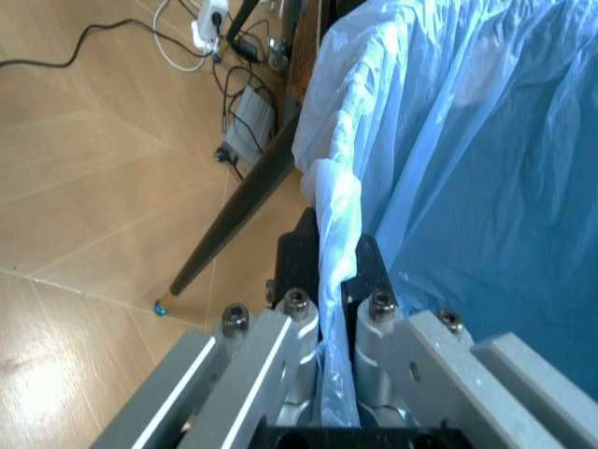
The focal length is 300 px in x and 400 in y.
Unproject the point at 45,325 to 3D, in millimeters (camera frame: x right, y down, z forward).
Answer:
(-539, 160, 636)

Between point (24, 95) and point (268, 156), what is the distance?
0.72m

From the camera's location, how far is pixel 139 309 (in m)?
0.75

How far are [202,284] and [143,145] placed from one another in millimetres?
356

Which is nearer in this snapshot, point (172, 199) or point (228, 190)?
point (172, 199)

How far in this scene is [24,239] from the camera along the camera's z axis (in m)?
0.66

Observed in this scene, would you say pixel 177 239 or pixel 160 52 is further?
pixel 160 52

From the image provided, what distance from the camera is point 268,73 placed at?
1315mm

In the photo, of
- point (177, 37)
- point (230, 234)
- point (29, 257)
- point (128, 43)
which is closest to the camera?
point (230, 234)

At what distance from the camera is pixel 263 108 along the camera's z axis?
1.16 m

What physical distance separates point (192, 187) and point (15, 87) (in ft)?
1.49

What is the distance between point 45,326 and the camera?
63.6cm

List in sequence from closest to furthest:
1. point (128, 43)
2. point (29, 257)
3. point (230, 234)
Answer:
point (230, 234) < point (29, 257) < point (128, 43)

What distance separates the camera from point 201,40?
1.13 m

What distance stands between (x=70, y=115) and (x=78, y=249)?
28.8 centimetres

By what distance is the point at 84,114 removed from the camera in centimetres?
81.8

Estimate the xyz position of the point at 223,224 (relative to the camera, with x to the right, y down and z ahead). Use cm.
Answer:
(-13.6, -0.1, 55.2)

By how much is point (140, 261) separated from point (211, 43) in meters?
0.69

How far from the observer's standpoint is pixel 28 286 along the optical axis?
25.23 inches

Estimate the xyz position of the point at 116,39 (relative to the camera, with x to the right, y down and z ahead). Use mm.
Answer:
(-576, -440, 947)

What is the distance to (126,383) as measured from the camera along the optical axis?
0.69m

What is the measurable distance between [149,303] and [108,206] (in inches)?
8.63

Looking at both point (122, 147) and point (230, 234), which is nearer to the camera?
point (230, 234)
